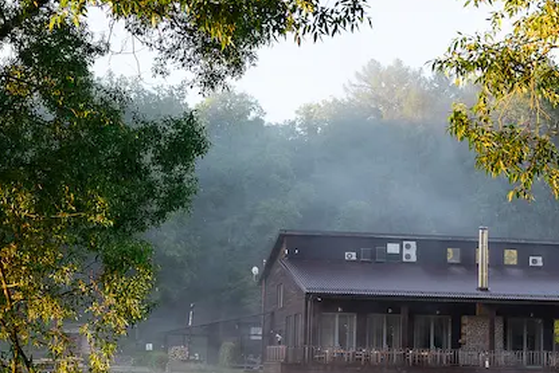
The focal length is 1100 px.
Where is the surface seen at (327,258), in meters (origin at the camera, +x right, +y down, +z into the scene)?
(1.75, 2.61, 40.21)

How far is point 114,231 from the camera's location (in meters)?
14.1

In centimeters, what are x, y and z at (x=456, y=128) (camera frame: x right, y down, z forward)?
(136, -45, 838)

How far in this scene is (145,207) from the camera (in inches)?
584

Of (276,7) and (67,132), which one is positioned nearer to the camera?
(276,7)

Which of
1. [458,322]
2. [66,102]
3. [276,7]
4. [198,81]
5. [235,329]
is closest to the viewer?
[276,7]

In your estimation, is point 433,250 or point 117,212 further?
point 433,250

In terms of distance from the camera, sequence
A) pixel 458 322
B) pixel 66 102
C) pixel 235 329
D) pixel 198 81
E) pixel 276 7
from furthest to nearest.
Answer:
pixel 235 329
pixel 458 322
pixel 198 81
pixel 66 102
pixel 276 7

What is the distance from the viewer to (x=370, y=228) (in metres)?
67.4

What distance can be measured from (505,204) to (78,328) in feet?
176

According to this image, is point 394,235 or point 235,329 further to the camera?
point 235,329

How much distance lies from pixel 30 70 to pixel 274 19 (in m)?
3.98

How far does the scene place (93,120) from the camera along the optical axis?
38.3 ft

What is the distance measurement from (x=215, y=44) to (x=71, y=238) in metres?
2.94

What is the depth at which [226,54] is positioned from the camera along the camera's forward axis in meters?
12.5

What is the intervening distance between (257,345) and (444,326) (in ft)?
60.9

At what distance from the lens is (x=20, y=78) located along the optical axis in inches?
434

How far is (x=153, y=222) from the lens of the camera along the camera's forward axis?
571 inches

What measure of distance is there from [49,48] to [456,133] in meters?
4.44

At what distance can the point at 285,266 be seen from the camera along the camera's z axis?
4001 cm

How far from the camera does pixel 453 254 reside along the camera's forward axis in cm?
4110

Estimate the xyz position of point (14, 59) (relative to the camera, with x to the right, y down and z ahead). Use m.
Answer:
(-2.64, -1.27, 11.21)

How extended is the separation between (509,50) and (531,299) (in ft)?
94.9
